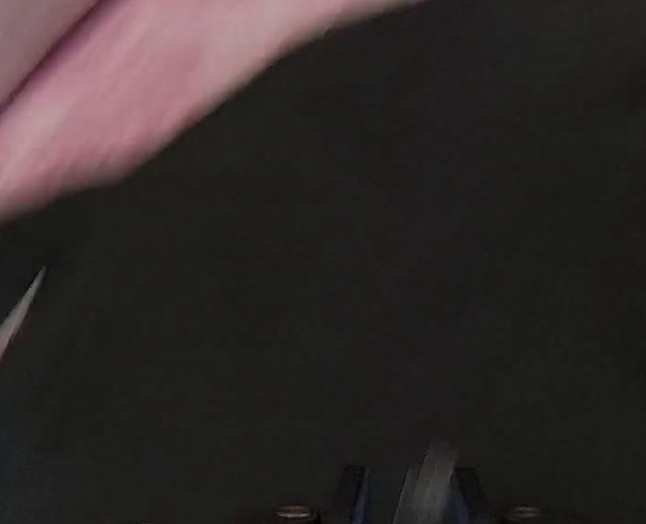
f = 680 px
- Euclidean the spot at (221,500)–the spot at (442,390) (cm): 7.7
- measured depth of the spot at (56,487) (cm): 22.5
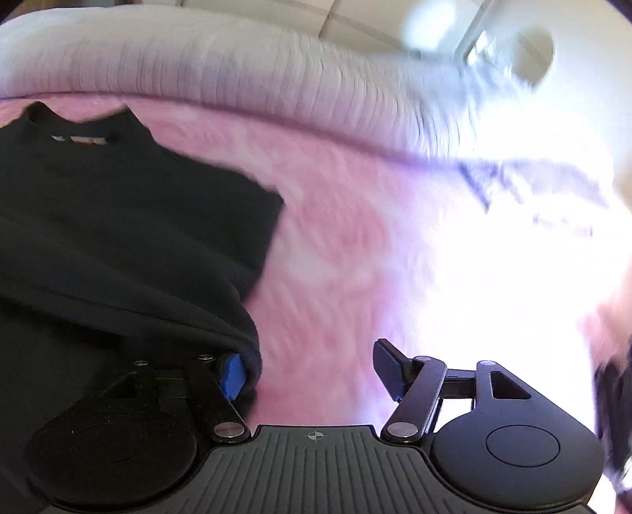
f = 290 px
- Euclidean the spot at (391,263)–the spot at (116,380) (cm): 25.5
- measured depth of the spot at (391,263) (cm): 28.1
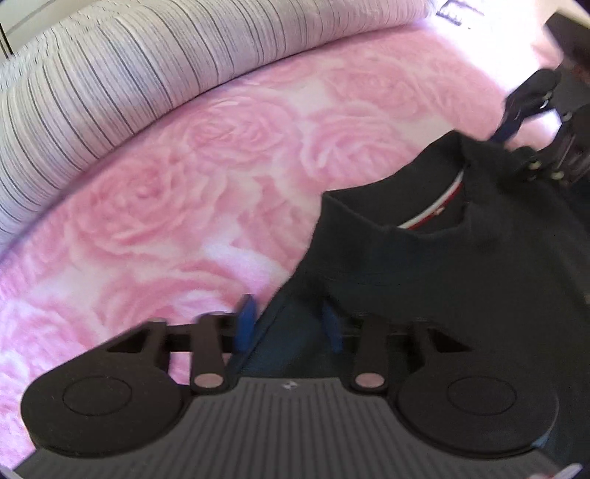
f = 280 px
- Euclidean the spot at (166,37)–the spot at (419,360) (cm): 24.2
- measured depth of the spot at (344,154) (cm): 20.1
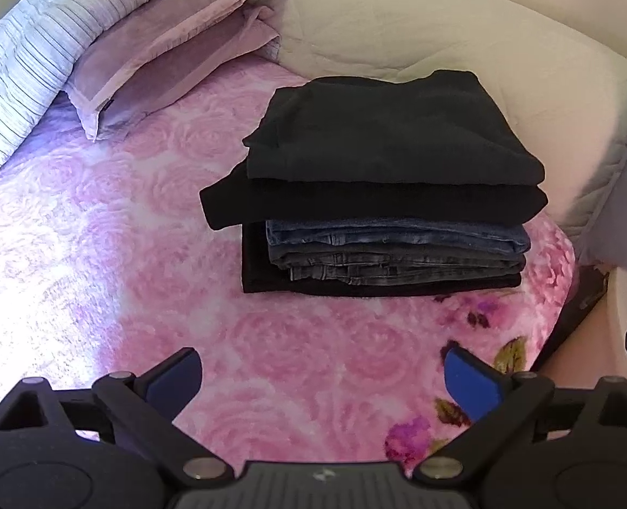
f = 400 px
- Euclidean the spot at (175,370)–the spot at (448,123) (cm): 43.3
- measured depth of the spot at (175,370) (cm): 11.4
